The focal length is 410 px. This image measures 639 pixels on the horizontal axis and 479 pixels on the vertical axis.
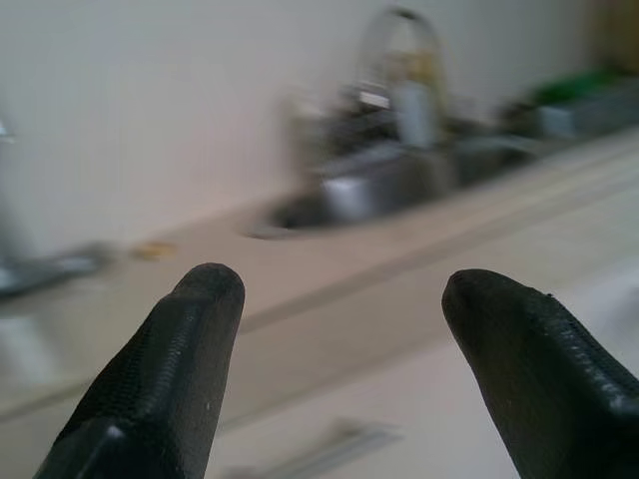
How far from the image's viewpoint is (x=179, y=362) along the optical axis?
6.1 centimetres

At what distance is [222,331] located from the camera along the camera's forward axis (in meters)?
0.084

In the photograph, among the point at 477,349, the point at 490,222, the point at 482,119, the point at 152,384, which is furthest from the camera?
the point at 482,119

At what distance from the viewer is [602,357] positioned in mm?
61

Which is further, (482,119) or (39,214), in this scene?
(482,119)

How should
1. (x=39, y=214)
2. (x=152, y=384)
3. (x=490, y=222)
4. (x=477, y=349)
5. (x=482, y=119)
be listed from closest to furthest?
(x=152, y=384) → (x=477, y=349) → (x=490, y=222) → (x=39, y=214) → (x=482, y=119)

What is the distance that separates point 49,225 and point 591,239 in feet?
2.959

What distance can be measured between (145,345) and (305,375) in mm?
262

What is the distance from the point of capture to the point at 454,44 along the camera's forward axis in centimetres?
87.5

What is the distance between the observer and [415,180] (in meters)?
0.804

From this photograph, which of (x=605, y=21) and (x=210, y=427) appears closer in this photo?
(x=210, y=427)

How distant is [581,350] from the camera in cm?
6.2

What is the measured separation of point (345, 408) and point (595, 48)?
1.049m

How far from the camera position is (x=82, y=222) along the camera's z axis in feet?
2.673

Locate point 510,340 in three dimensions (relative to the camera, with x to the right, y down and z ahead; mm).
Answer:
(35, 19, 75)

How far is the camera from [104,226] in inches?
32.36

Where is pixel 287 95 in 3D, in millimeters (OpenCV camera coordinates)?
(-74, -292, 835)

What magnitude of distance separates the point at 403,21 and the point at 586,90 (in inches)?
15.90

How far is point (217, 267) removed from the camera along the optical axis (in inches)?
3.86

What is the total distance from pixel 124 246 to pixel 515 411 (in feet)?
2.886

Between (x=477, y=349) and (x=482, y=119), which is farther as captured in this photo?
(x=482, y=119)

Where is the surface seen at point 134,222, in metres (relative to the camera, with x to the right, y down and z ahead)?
(-0.385, -0.031, 0.828)

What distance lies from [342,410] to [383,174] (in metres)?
0.562
